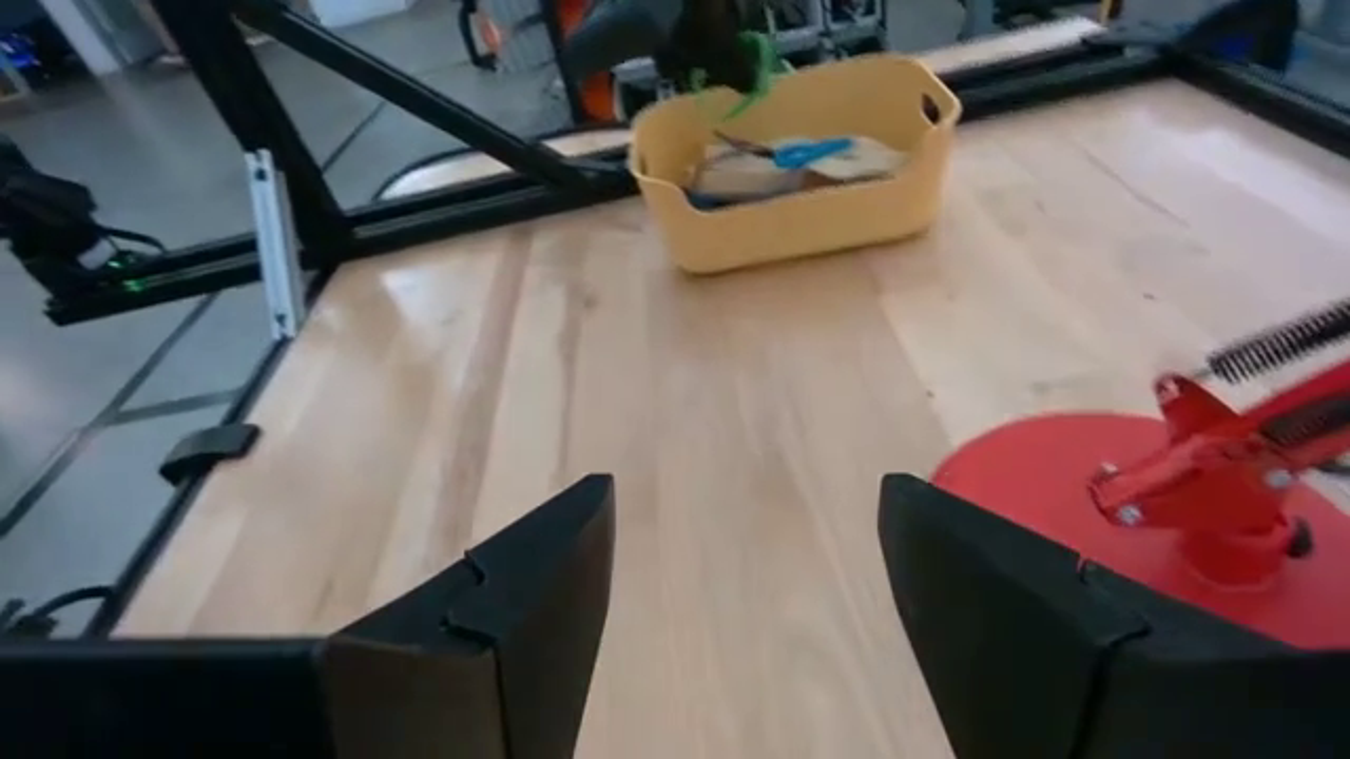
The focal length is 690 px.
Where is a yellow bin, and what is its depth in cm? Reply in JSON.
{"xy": [846, 98], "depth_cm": 50.9}
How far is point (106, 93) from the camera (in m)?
4.52
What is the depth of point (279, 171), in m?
0.54
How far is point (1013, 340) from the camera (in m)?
0.36
